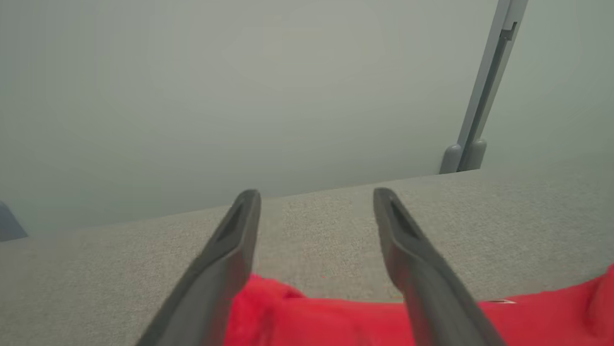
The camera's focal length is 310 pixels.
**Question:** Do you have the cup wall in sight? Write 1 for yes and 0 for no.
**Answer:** 0

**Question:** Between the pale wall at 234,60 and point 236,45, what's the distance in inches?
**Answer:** 1 in

